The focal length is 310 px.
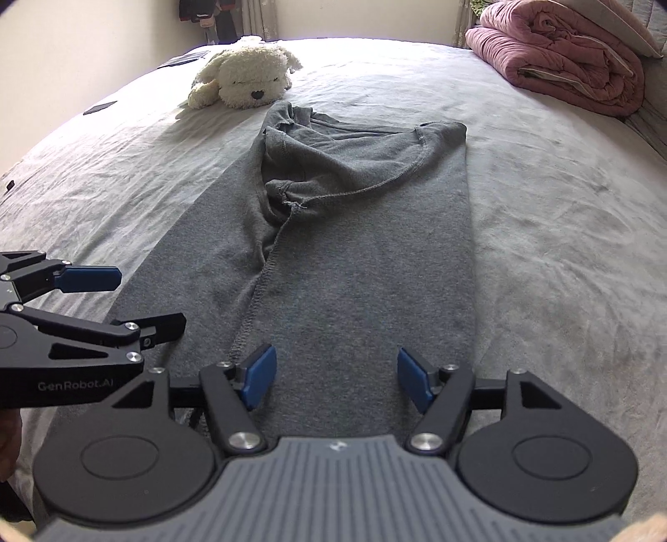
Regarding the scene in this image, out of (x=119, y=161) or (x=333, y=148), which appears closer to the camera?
(x=333, y=148)

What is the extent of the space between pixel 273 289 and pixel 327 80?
563 mm

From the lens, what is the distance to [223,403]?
0.070m

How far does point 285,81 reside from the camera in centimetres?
48.5

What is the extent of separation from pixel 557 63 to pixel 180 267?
100.8 cm

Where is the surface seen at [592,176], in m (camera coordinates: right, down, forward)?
(0.368, -0.143, 0.313)

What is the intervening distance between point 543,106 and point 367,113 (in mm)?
467

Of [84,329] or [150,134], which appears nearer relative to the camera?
[84,329]

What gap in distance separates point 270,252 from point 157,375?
150 mm

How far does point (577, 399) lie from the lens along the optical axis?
0.139 m

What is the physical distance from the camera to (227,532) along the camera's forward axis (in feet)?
0.105

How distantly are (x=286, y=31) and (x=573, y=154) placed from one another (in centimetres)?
255.2

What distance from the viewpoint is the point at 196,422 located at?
12.8 cm

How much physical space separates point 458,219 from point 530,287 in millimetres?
77

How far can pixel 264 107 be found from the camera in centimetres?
46.0

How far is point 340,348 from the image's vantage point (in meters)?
0.173

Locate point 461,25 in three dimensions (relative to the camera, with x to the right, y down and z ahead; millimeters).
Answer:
(884, -1759, 1494)

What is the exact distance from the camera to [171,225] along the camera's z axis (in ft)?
0.863

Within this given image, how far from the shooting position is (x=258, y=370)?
10.7cm

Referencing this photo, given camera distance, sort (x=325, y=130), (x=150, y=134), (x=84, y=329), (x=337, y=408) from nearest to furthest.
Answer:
(x=84, y=329) → (x=337, y=408) → (x=325, y=130) → (x=150, y=134)

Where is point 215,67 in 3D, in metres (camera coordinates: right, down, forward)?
(-0.209, -0.365, 0.422)

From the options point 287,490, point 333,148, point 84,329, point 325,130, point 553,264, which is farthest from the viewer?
point 325,130
